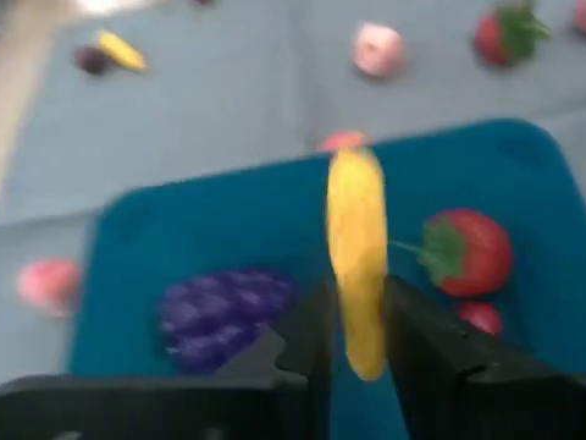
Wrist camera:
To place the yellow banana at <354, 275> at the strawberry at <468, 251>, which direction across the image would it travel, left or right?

Right.

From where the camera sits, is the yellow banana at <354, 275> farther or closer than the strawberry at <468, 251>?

Closer.

